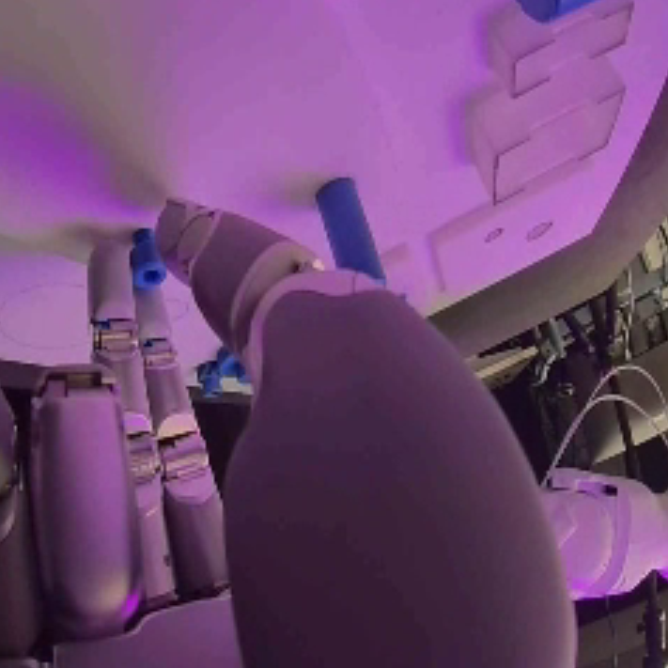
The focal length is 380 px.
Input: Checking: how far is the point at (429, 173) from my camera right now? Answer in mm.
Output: Estimated at 184mm.
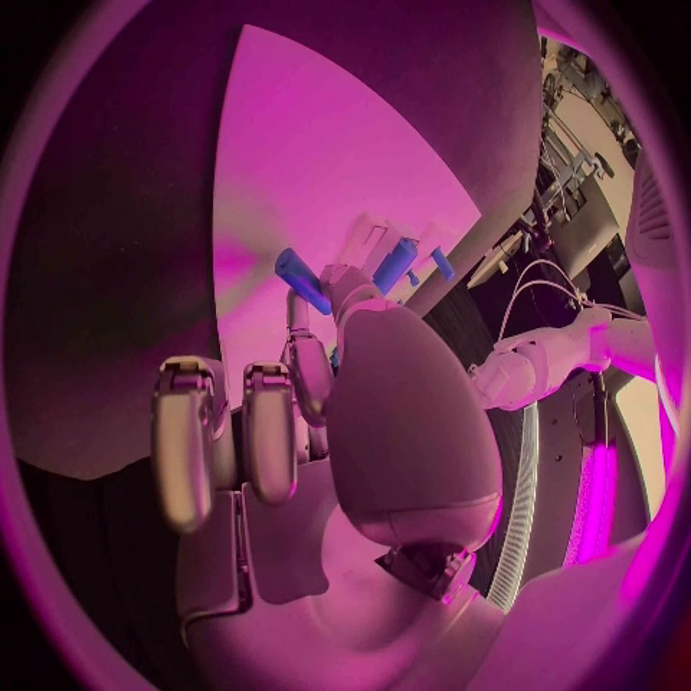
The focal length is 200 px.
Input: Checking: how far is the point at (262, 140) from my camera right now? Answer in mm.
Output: Estimated at 67mm.
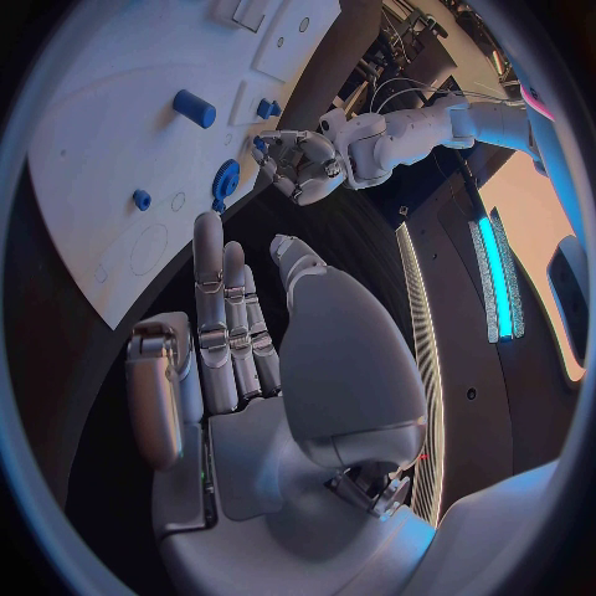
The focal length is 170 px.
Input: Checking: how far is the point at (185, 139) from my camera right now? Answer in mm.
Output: Estimated at 126mm.
